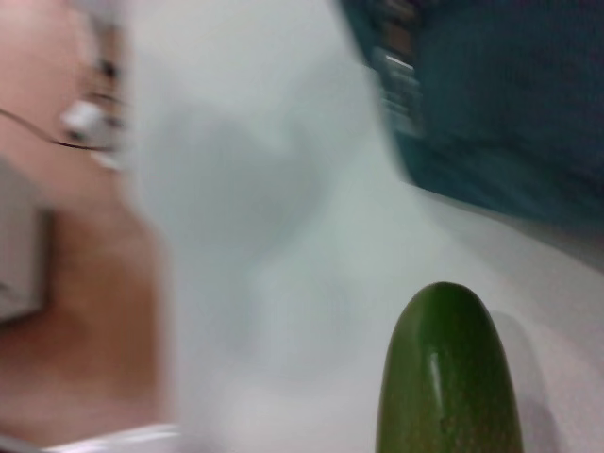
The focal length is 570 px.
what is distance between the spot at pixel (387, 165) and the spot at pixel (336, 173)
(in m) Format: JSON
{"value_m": 0.029}
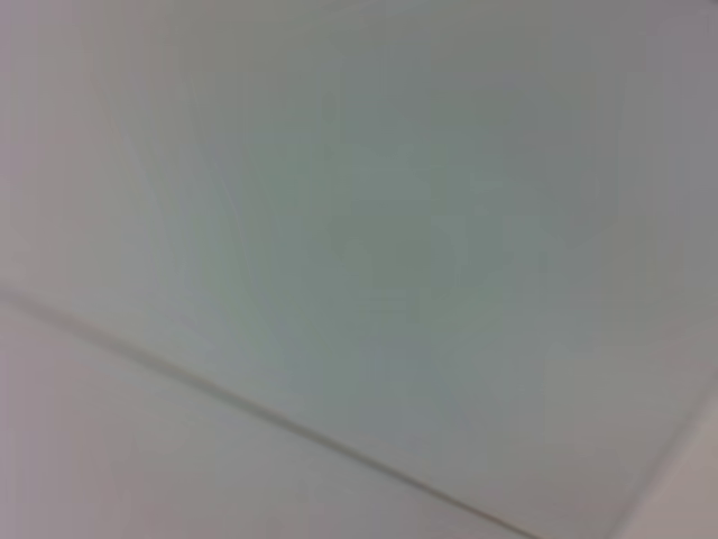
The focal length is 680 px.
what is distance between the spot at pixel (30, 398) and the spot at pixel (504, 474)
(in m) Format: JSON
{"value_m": 0.414}
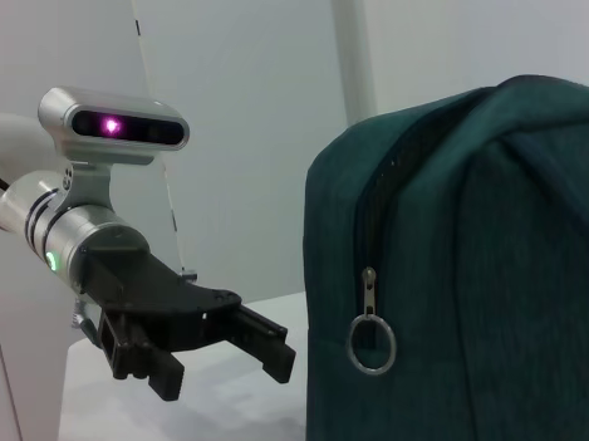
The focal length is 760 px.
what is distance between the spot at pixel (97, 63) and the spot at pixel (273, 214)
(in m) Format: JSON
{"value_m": 0.410}
